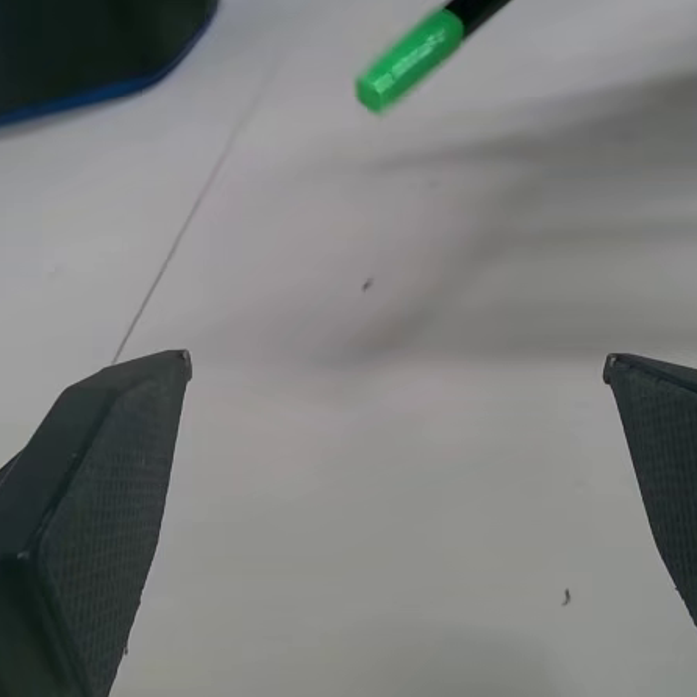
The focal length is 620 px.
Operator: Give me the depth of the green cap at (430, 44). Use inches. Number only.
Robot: 6.2
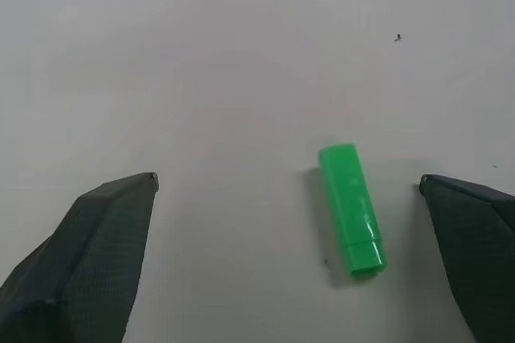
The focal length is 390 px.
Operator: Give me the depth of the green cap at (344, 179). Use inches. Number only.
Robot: 3.8
